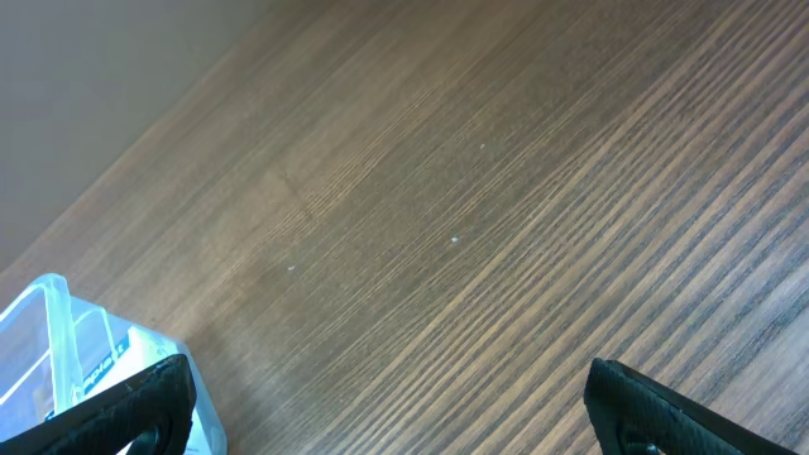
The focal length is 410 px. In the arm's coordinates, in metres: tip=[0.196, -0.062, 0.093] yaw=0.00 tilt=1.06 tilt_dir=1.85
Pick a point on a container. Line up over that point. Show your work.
Container: at (73, 348)
Spot straight below the gripper: (509, 427)
Gap right in the image ~ -0.184 m
Gap up in the image ~ 0.032 m
Image right, in the arm's axes = (cos(yaw), sin(yaw)) = (cos(0.00), sin(0.00)) = (1.000, 0.000)
Image up, in the arm's axes = (-sin(yaw), cos(yaw)) = (0.000, 1.000)
Move = gap right * image right + gap up * image up = -0.184 * (1.000, 0.000) + 0.032 * (0.000, 1.000) = (-0.184, 0.032) m
Target = tip + move = (0.196, -0.062) + (-0.184, 0.032) = (0.012, -0.030) m
Distance to move = sqrt((-0.184)**2 + 0.032**2) = 0.187 m
Lined up before moving (within 0.02 m)? 0.187 >= 0.02, so no
